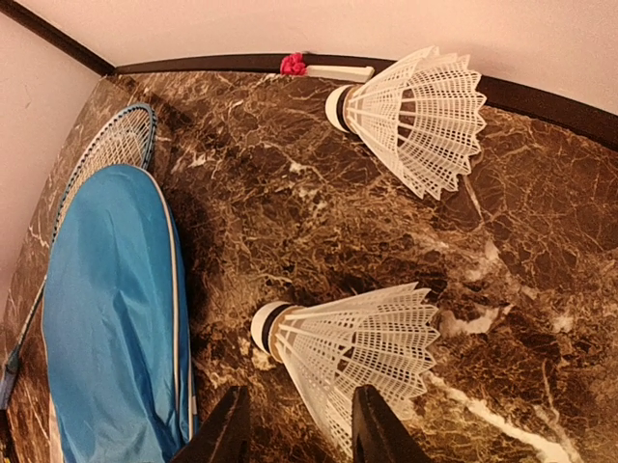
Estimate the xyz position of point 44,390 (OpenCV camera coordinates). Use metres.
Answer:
(-0.335, 0.207, 0.310)

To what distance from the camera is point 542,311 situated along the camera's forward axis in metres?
0.106

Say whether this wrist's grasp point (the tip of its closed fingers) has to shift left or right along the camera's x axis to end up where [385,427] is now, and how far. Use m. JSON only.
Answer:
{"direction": "right", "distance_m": 0.020}

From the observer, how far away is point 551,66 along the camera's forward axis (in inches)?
4.87

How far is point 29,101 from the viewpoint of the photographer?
19.29 inches

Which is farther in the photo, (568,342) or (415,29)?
(415,29)

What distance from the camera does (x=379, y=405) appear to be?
0.077 metres

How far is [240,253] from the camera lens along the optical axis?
0.640 feet

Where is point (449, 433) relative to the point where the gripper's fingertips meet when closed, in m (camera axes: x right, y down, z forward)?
(0.061, 0.031, 0.016)

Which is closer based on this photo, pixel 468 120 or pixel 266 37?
pixel 468 120

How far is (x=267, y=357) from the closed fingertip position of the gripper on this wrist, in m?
0.075

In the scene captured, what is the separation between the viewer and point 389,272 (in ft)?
0.479

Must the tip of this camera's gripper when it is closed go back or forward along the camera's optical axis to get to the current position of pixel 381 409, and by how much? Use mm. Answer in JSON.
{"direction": "back", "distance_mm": 18}

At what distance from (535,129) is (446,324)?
0.333 ft

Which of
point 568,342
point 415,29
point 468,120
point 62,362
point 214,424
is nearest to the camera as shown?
point 214,424

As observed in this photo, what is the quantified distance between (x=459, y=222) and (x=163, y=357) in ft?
0.571

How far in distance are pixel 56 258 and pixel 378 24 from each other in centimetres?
34.4

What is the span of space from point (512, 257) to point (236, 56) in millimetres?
310

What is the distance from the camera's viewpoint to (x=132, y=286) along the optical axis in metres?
0.199

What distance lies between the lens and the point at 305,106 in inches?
8.07

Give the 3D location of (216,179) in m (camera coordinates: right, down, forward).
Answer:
(-0.059, -0.037, 0.228)

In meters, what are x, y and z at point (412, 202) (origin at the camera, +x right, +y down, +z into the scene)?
(0.053, -0.014, 0.150)

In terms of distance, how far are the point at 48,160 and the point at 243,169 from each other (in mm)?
631

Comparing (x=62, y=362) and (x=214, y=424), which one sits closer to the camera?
(x=214, y=424)

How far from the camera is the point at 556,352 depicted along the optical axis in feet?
0.320

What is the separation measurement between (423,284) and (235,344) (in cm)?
10.7

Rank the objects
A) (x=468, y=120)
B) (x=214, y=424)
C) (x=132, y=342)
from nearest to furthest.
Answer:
1. (x=214, y=424)
2. (x=468, y=120)
3. (x=132, y=342)
